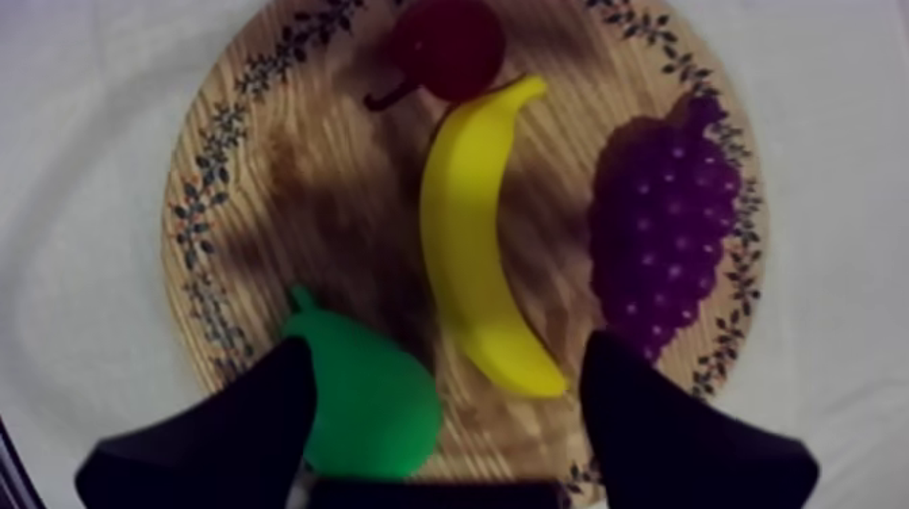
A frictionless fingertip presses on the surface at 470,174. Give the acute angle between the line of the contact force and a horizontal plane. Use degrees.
78 deg
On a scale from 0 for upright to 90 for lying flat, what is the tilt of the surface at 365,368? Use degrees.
43 deg
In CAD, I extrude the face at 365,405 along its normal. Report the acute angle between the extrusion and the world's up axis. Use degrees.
26 deg
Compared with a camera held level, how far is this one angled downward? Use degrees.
77 deg
